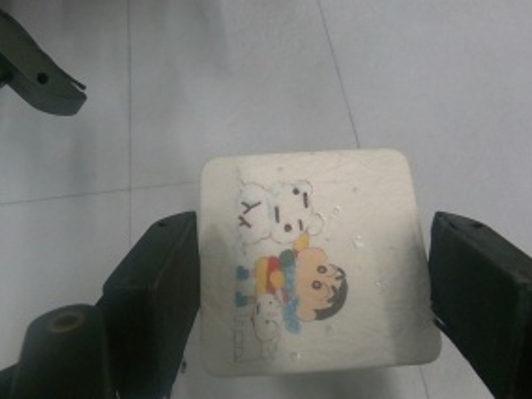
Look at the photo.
Q: how wide the square white cartoon-printed coaster at (315,289) is? A rough figure will do.
A: 5 cm
Q: Depth reading at the square white cartoon-printed coaster at (315,289)? A rough figure will do.
A: 9 cm
